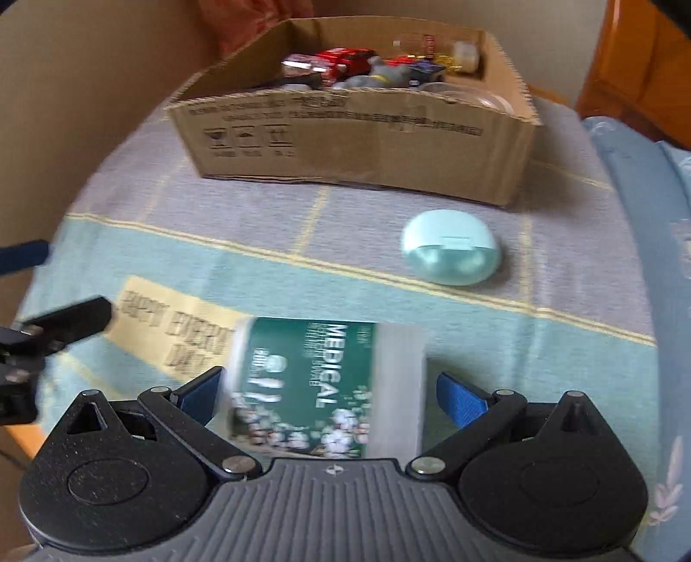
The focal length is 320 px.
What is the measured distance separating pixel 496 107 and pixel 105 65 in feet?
2.069

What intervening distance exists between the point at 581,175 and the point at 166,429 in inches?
13.58

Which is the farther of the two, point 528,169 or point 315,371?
point 528,169

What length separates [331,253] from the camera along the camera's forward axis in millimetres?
200

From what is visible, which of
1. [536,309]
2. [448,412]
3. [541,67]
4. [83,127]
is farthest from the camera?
[541,67]

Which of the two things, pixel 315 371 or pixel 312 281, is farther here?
pixel 312 281

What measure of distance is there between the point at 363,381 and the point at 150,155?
31.4 centimetres

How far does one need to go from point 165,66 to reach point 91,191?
0.446 m

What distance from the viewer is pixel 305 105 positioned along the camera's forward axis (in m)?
0.168

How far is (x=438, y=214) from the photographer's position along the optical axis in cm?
18.3

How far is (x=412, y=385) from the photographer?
0.379ft

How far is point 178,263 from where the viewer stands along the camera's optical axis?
0.209 m

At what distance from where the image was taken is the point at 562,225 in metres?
0.195

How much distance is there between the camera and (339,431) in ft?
0.359

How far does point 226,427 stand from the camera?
106 mm

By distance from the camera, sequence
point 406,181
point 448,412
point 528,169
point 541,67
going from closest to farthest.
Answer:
1. point 448,412
2. point 406,181
3. point 528,169
4. point 541,67

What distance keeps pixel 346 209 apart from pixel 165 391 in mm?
166

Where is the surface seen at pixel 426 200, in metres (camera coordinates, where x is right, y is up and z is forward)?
(0.065, 0.066, 0.212)

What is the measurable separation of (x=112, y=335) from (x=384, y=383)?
0.188m

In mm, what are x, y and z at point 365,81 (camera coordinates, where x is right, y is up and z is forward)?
(23, 158, 199)

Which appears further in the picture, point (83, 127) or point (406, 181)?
point (83, 127)

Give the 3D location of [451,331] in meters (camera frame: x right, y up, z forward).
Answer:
(0.065, -0.020, 0.169)

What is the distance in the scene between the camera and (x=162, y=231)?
0.226 m
